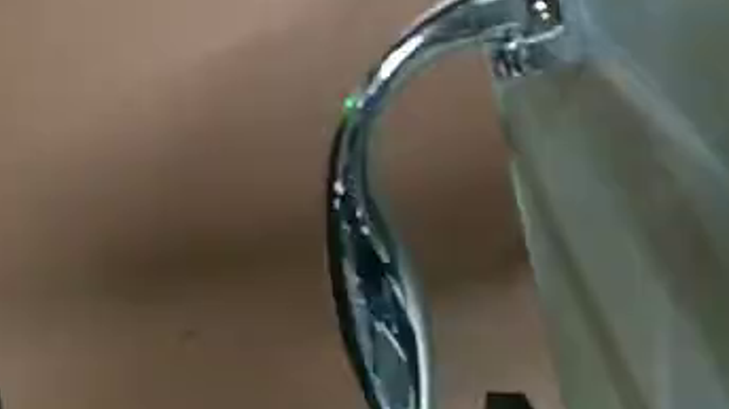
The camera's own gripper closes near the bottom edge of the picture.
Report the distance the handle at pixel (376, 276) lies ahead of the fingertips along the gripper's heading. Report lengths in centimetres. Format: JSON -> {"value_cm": 1.9}
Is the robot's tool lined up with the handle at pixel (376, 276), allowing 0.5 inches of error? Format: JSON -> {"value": false}
